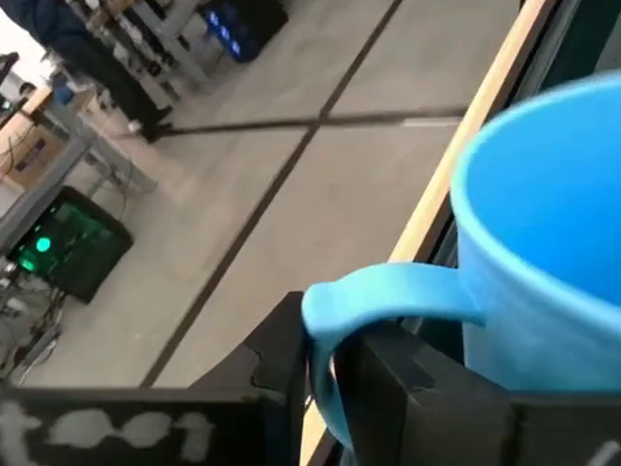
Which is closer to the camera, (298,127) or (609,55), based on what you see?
(609,55)

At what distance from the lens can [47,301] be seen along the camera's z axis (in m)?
2.534

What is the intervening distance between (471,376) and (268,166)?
2040 millimetres

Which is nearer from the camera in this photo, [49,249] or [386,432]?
[386,432]

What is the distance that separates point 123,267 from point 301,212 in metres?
1.206

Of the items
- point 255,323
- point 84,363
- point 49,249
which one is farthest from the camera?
point 49,249

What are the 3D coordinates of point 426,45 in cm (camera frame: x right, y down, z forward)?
(50.7, -82.4, 189.3)

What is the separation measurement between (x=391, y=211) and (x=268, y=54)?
1920mm

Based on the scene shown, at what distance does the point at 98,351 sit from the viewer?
1973 millimetres

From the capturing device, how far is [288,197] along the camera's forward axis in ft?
6.005

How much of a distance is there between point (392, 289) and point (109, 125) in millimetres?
4061

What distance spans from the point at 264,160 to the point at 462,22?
106.0cm

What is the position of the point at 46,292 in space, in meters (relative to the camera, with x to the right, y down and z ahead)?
(-1.659, 0.374, 2.534)

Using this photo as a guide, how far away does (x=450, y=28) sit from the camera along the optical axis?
6.140ft

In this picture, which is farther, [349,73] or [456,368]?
[349,73]

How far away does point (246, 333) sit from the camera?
4.925 ft

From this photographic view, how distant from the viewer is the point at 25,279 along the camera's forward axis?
245.6cm

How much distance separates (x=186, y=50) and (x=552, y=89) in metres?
3.567

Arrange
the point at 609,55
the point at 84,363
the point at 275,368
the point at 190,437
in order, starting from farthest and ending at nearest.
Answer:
the point at 84,363, the point at 609,55, the point at 275,368, the point at 190,437

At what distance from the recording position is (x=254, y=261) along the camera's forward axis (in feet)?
5.600

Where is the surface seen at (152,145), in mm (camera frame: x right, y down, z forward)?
(-1219, -668, 3177)

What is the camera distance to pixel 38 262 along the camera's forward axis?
2.194m

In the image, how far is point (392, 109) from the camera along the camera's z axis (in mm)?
1761
